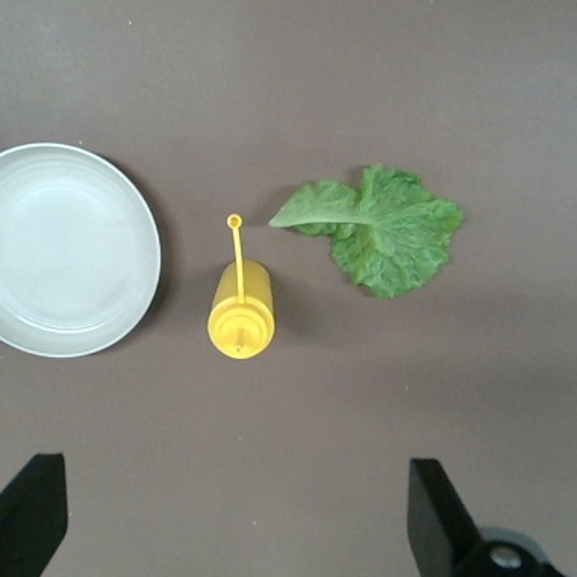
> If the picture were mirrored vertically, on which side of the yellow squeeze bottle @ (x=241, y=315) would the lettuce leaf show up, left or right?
Right
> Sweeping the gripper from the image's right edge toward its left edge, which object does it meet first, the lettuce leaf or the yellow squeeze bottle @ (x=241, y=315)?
The lettuce leaf
